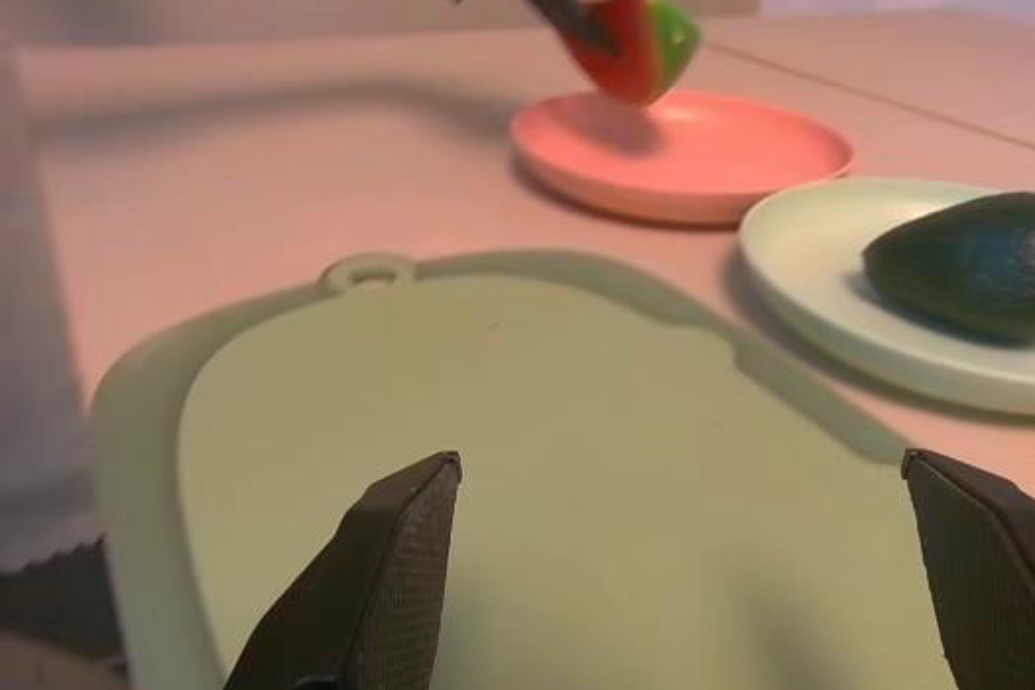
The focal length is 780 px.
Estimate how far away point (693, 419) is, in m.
0.239
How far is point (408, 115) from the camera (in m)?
0.481
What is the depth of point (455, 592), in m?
0.179
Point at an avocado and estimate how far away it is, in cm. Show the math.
Pixel: (1008, 266)
Opposite edges: (991, 197), (991, 339)
Size in the image = 339 − 197 = 142 px
Physical size ≈ 4.9 cm
Depth = focal length × physical size ÷ size in the image = 780 × 4.9 ÷ 142 = 26.9 cm
